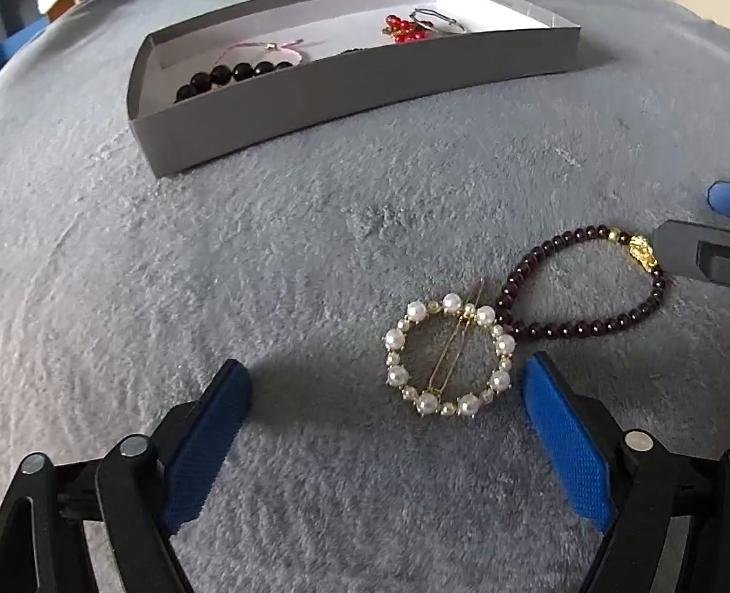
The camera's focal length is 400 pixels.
The distance from the grey bedspread @ [259, 270] to the gold charm @ [642, 253] is 14.9 centimetres.
The vector from the round pearl hair clip @ [451, 356] to the grey tray @ [362, 89] has a length of 14.4 centimetres.
In this image, the depth of the grey bedspread @ [259, 270] is roughly 14.1 centimetres.
In this image, the depth of the grey tray @ [362, 89] is roughly 18.6 centimetres.
